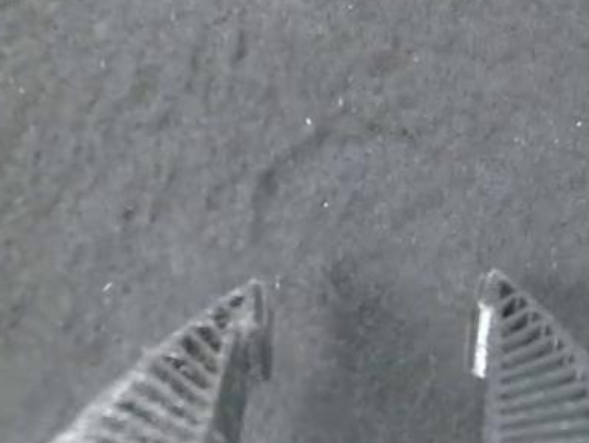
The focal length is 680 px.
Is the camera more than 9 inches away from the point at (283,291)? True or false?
False
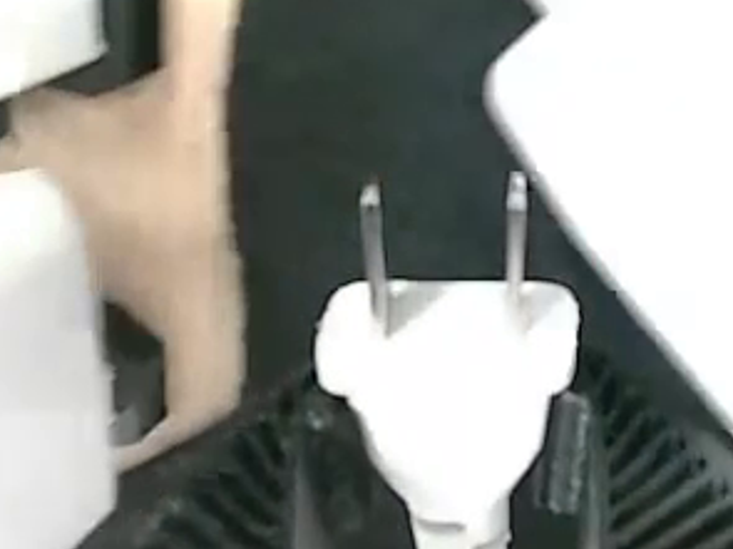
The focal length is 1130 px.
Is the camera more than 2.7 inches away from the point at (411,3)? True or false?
True
